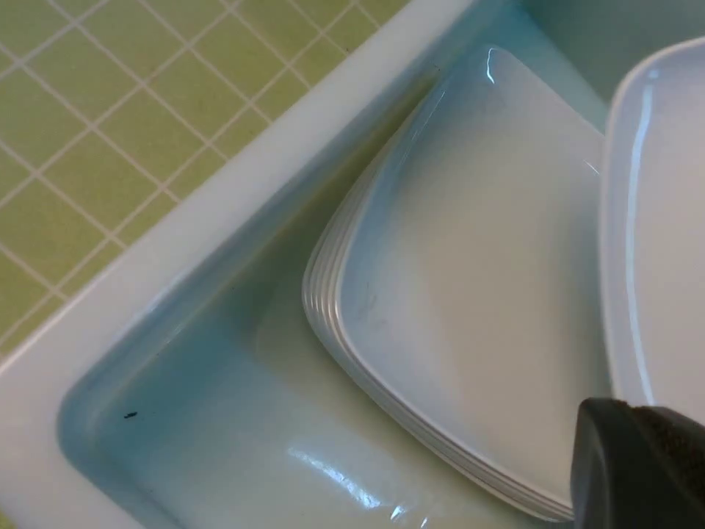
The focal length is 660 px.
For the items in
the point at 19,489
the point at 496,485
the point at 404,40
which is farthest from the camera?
the point at 496,485

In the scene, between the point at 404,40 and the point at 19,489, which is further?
the point at 404,40

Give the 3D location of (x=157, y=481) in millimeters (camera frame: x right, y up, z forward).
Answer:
(-94, -105, 324)

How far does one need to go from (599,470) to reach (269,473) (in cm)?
27.1

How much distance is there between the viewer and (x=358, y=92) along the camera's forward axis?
27.7cm

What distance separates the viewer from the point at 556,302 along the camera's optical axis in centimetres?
40.5

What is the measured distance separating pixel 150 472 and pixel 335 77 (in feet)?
0.67

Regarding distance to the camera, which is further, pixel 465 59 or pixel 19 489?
pixel 465 59

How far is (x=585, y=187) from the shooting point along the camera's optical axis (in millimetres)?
435

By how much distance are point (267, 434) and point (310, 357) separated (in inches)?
1.87

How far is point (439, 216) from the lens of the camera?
386 millimetres

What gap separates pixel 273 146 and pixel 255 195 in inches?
0.79

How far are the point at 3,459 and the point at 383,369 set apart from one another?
180 millimetres

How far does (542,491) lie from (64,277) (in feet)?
0.92

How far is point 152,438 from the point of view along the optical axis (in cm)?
32.9

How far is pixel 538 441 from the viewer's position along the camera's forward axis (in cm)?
37.1

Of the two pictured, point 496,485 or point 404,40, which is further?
point 496,485

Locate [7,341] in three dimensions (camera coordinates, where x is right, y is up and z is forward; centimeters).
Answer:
(-17.1, -3.8, 34.0)

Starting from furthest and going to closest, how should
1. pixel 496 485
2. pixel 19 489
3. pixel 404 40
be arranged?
pixel 496 485, pixel 404 40, pixel 19 489

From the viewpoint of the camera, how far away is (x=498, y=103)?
0.42m

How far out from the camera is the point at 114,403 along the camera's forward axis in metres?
0.33

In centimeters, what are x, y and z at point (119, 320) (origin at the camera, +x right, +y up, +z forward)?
(-7.7, -1.9, 22.5)

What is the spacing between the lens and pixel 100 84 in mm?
394
